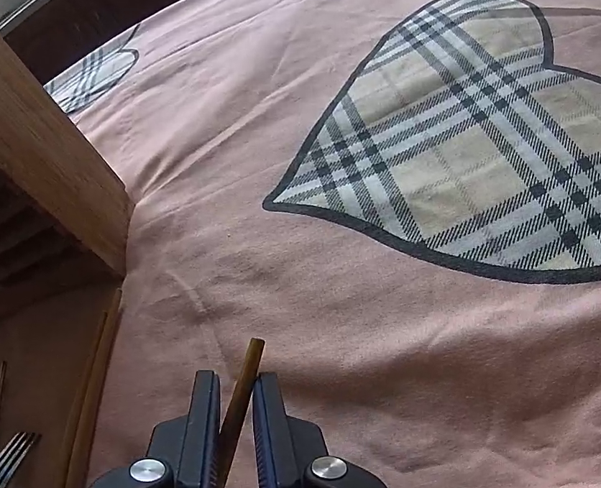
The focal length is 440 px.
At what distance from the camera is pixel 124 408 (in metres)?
0.166

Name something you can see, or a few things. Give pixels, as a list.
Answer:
- brown wooden chopstick (245, 377)

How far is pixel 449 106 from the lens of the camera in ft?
0.639

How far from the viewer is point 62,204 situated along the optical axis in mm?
183

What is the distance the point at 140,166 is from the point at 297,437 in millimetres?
221

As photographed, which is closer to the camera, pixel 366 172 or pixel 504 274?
pixel 504 274

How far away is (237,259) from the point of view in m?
0.192

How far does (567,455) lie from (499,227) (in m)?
0.083

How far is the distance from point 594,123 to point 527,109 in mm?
32

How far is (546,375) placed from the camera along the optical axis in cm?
11.7

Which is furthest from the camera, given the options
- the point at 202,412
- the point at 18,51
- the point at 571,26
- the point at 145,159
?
the point at 18,51

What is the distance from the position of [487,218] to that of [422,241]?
2.7 cm

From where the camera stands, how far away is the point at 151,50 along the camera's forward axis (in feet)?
1.242

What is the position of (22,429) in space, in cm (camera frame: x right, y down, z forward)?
(-13.7, 9.4, 17.6)

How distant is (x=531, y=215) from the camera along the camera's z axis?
148mm

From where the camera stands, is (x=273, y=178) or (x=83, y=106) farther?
(x=83, y=106)

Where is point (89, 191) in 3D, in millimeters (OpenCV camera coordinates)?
(-107, -28, 208)

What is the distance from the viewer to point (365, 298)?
15.8 centimetres
